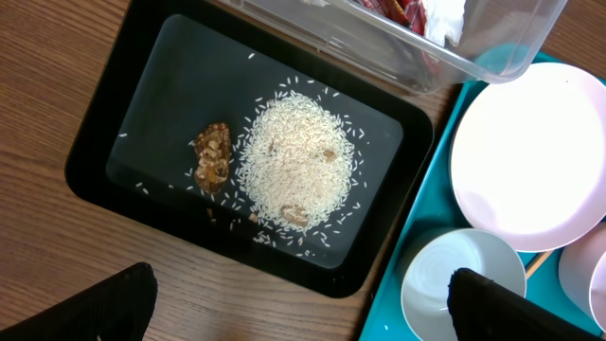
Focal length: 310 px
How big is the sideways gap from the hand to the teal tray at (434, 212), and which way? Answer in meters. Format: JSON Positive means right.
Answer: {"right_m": 0.135}
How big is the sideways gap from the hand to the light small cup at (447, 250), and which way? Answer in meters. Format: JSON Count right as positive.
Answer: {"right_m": 0.148}
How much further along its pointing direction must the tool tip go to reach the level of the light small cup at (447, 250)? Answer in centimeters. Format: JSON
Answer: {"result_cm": 17.7}
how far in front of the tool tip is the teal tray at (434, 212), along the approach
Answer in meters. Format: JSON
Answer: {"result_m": 0.195}
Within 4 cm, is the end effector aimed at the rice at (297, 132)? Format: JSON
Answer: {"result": true}
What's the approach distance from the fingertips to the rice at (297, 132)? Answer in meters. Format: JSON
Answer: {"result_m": 0.204}
